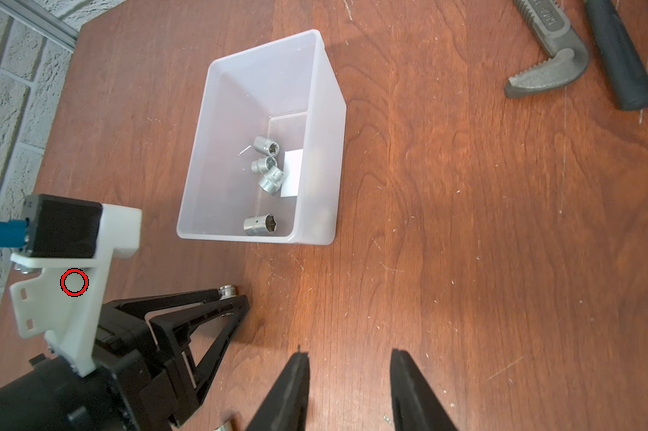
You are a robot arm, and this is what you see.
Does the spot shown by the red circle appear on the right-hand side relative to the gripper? No.
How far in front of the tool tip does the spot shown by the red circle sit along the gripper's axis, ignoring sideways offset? ~1.8 inches.
